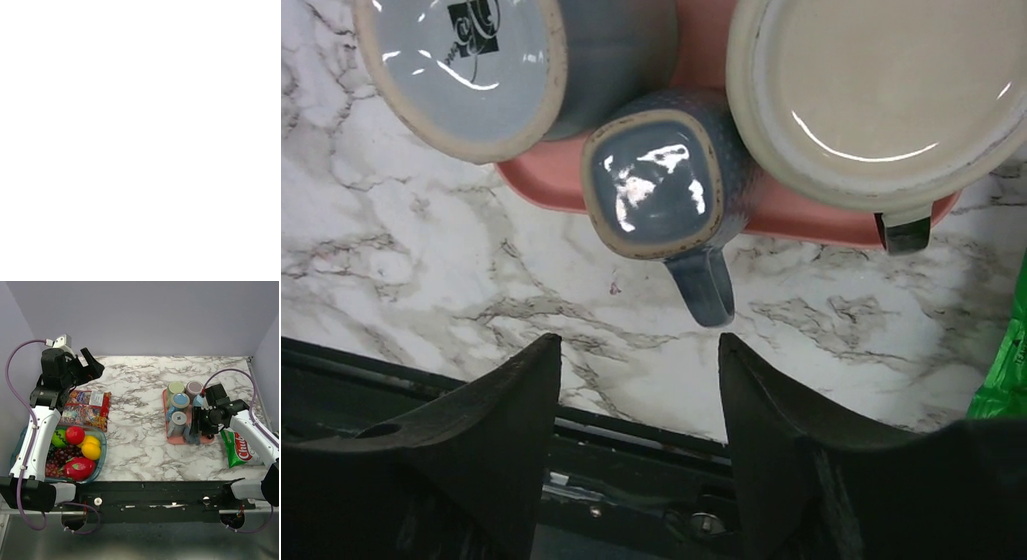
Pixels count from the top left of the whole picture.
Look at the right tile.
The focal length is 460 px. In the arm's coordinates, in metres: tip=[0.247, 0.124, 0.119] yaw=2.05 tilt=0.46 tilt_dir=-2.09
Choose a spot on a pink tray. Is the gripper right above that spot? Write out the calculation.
Pink tray: at (818, 215)
Going straight down, the gripper lands at: (697, 225)
Error right in the image ≈ 0.058 m
Error up in the image ≈ 0.013 m
Image right, in the arm's axes = (cos(yaw), sin(yaw)) = (cos(2.05), sin(2.05)) = (-0.461, 0.887)
Image up, in the arm's axes = (-sin(yaw), cos(yaw)) = (-0.887, -0.461)
Move = error right × image right + error up × image up = 0.058 × (-0.461, 0.887) + 0.013 × (-0.887, -0.461) = (-0.038, 0.045) m
New position = tip + move = (0.247, 0.124) + (-0.038, 0.045) = (0.209, 0.169) m
Length of the move = √((-0.038)² + 0.045²) = 0.059 m
Lined up (within 0.02 m)? 0.059 ≥ 0.02, so no
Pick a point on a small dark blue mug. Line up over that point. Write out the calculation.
Small dark blue mug: at (654, 175)
Going straight down, the gripper lands at: (697, 225)
Error right in the image ≈ 0.004 m
Error up in the image ≈ 0.053 m
Image right, in the arm's axes = (cos(yaw), sin(yaw)) = (cos(2.05), sin(2.05)) = (-0.461, 0.887)
Image up, in the arm's axes = (-sin(yaw), cos(yaw)) = (-0.887, -0.461)
Move = error right × image right + error up × image up = 0.004 × (-0.461, 0.887) + 0.053 × (-0.887, -0.461) = (-0.049, -0.021) m
New position = tip + move = (0.247, 0.124) + (-0.049, -0.021) = (0.198, 0.103) m
Length of the move = √((-0.049)² + (-0.021)²) = 0.053 m
Lined up before the move (within 0.02 m)? 0.053 ≥ 0.02, so no
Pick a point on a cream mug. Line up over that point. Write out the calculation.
Cream mug: at (864, 94)
Going straight down, the gripper lands at: (697, 225)
Error right in the image ≈ 0.057 m
Error up in the image ≈ 0.075 m
Image right, in the arm's axes = (cos(yaw), sin(yaw)) = (cos(2.05), sin(2.05)) = (-0.461, 0.887)
Image up, in the arm's axes = (-sin(yaw), cos(yaw)) = (-0.887, -0.461)
Move = error right × image right + error up × image up = 0.057 × (-0.461, 0.887) + 0.075 × (-0.887, -0.461) = (-0.093, 0.016) m
New position = tip + move = (0.247, 0.124) + (-0.093, 0.016) = (0.154, 0.140) m
Length of the move = √((-0.093)² + 0.016²) = 0.094 m
Lined up before the move (within 0.02 m)? 0.094 ≥ 0.02, so no
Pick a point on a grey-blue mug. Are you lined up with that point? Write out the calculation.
Grey-blue mug: at (469, 59)
Going straight down, the gripper lands at: (697, 225)
Error right in the image ≈ -0.054 m
Error up in the image ≈ 0.083 m
Image right, in the arm's axes = (cos(yaw), sin(yaw)) = (cos(2.05), sin(2.05)) = (-0.461, 0.887)
Image up, in the arm's axes = (-sin(yaw), cos(yaw)) = (-0.887, -0.461)
Move = error right × image right + error up × image up = -0.054 × (-0.461, 0.887) + 0.083 × (-0.887, -0.461) = (-0.049, -0.086) m
New position = tip + move = (0.247, 0.124) + (-0.049, -0.086) = (0.198, 0.038) m
Length of the move = √((-0.049)² + (-0.086)²) = 0.099 m
Lined up (within 0.02 m)? 0.099 ≥ 0.02, so no
